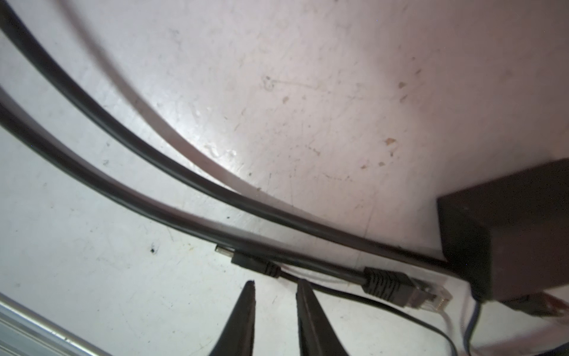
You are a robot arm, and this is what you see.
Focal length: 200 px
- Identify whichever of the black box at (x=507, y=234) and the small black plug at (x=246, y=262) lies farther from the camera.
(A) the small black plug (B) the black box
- (A)
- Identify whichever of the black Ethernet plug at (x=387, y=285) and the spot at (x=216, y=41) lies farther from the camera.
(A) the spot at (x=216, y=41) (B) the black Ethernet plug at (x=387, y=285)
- (B)
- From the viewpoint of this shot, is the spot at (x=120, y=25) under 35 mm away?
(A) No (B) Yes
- (A)
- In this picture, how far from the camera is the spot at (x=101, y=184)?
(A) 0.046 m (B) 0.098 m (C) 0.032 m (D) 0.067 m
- (B)
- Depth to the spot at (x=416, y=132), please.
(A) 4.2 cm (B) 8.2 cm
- (B)
